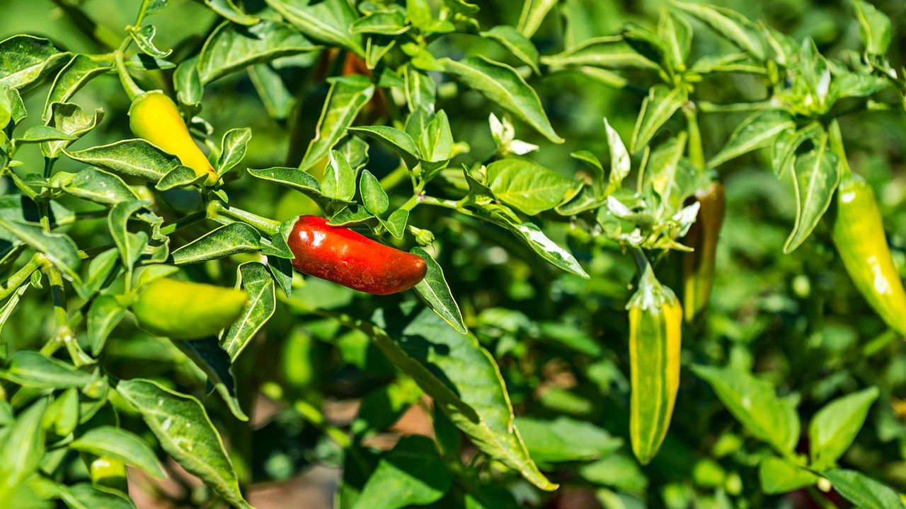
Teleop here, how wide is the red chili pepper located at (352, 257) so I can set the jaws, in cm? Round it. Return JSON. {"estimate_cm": 2}
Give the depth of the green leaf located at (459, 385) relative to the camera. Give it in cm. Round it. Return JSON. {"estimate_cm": 53}
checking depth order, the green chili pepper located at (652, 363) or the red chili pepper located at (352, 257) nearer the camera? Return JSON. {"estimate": "red chili pepper"}
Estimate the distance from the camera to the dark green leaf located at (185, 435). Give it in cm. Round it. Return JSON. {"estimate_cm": 44}
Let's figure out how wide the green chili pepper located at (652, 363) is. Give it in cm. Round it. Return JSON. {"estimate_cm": 2}
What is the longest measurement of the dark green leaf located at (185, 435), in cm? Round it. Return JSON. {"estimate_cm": 6}
